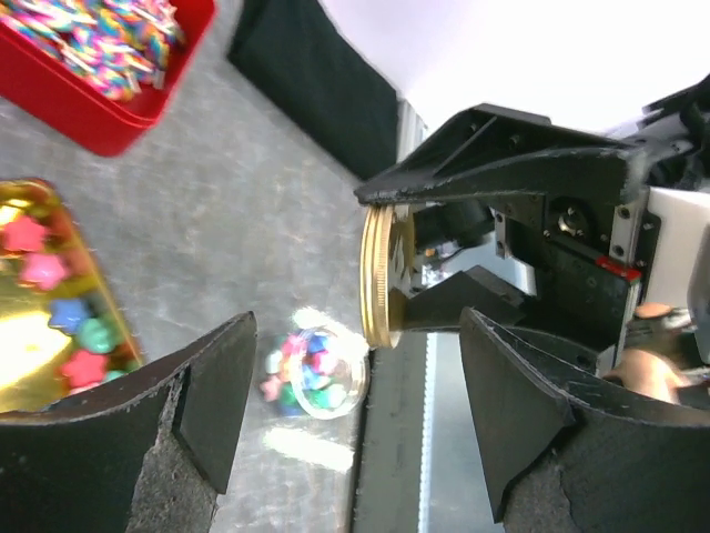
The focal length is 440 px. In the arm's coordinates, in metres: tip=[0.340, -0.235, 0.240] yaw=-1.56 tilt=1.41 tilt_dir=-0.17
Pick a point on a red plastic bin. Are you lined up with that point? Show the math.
Red plastic bin: pixel (36, 82)
Where the gripper would land if lowered vertically: (108, 397)
Gap right in the image ≈ -0.102 m
Gap up in the image ≈ 0.184 m
Image right, in the arm's axes = (cos(yaw), sin(yaw)) = (cos(-1.56), sin(-1.56)) = (0.011, -1.000)
Image up, in the arm's axes = (-sin(yaw), cos(yaw)) = (1.000, 0.011)
Move = gap right × image right + gap up × image up = -0.102 × (0.011, -1.000) + 0.184 × (1.000, 0.011) = (0.183, 0.104) m
New position = tip + move = (0.340, -0.235) + (0.183, 0.104) = (0.523, -0.131) m
Distance to move = √(0.183² + 0.104²) = 0.210 m
Lined up (within 0.02 m)? 0.210 ≥ 0.02, so no
